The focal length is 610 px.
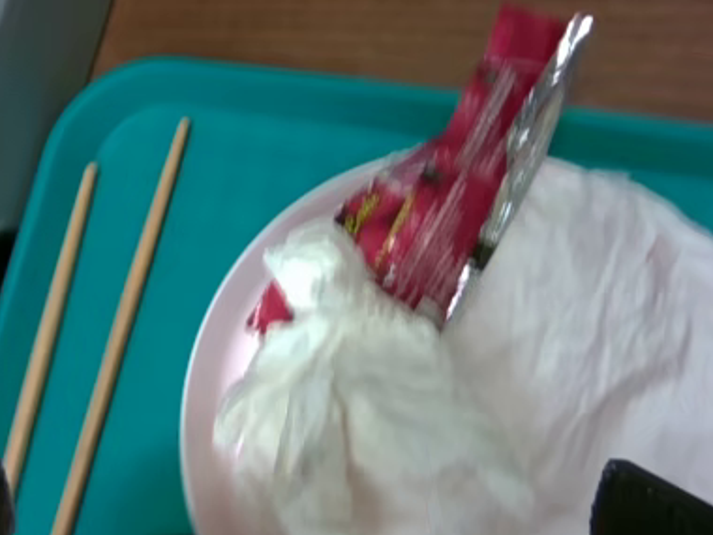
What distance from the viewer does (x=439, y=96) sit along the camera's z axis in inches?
8.49

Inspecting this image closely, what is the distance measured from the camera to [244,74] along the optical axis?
9.40 inches

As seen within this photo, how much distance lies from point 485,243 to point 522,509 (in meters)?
0.084

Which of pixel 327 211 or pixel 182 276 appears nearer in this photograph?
pixel 327 211

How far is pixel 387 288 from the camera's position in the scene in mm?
202

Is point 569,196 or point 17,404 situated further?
point 17,404

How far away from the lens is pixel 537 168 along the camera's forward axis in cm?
20.1

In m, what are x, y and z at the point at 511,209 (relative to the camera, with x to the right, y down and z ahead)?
(0.049, -0.019, 0.200)

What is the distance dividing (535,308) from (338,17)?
14.5cm

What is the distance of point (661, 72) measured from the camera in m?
0.227

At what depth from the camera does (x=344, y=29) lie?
0.254 metres

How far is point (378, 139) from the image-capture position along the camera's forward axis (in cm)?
23.6

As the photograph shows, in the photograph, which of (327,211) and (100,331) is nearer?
(327,211)

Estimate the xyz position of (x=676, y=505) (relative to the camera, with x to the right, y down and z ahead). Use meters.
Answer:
(0.040, 0.030, 0.079)

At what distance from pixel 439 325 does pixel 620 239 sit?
6.2 cm

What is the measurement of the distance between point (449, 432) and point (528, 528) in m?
0.038

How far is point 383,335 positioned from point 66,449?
5.70 inches

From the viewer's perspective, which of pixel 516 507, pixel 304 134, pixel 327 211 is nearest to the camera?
pixel 516 507

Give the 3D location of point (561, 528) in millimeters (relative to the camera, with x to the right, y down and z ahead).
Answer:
(63, 81, 194)

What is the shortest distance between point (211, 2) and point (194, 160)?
3.05 inches

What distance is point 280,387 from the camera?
204mm

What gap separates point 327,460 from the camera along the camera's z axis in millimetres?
200

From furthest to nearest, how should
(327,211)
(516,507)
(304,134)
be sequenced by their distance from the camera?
(304,134), (327,211), (516,507)
